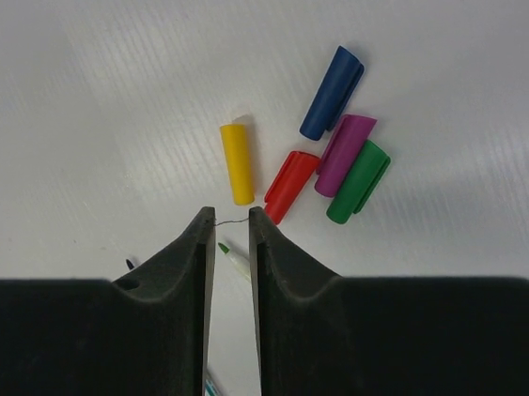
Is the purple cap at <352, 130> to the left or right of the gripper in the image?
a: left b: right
b

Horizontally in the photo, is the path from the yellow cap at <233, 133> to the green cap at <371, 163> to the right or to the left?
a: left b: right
b

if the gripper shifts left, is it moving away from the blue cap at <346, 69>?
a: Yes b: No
a

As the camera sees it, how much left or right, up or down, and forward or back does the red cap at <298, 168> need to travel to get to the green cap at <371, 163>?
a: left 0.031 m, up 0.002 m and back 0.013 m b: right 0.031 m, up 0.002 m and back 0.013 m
b

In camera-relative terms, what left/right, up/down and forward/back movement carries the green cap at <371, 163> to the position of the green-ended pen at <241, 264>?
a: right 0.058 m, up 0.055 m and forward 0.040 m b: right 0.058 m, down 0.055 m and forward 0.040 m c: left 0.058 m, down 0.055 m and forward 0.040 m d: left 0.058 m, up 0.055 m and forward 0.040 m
c

